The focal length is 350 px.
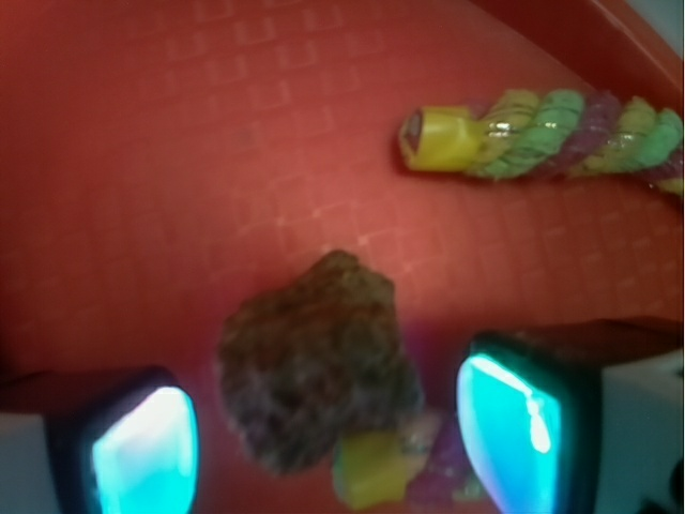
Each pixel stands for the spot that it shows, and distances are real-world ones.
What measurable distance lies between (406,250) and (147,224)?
0.188ft

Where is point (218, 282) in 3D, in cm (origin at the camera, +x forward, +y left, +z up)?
(7.7, 2.3, -0.4)

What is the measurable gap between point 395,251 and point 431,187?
0.017m

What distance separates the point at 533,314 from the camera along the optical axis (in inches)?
3.19

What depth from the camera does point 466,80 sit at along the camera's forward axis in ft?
0.269

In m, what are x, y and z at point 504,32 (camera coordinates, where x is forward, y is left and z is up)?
(0.083, -0.045, 0.057)

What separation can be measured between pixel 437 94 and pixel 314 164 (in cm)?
3.4

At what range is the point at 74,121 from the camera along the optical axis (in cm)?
7.5

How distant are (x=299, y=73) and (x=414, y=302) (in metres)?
0.058

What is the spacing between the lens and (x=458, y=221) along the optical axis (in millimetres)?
81

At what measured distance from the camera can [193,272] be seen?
0.250ft

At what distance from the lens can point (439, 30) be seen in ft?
0.268

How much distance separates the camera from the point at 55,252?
0.243 feet

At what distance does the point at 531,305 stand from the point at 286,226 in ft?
0.197

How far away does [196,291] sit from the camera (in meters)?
0.076

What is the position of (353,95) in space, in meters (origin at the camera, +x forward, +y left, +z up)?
(0.080, -0.007, 0.038)

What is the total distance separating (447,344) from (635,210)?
6.1 centimetres

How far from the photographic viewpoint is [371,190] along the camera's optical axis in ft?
0.261
